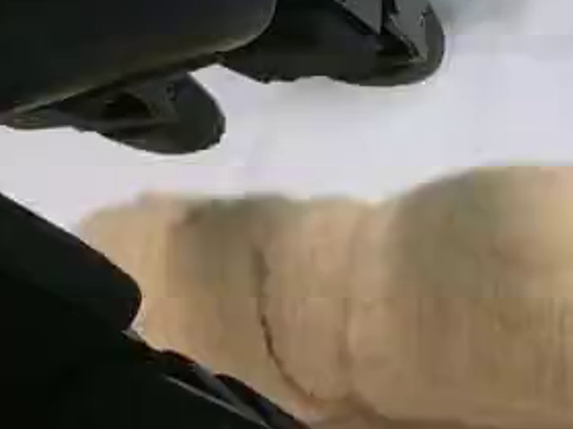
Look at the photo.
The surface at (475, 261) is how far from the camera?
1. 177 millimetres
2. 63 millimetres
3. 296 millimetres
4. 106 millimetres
1. 177 millimetres
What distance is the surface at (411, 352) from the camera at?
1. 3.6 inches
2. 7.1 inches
2. 7.1 inches
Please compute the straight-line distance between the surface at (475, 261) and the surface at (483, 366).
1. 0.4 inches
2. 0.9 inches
2. 0.9 inches
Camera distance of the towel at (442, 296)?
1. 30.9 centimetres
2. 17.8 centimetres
2. 17.8 centimetres
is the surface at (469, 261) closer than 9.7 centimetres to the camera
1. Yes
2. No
2. No
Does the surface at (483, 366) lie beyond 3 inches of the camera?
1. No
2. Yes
2. Yes
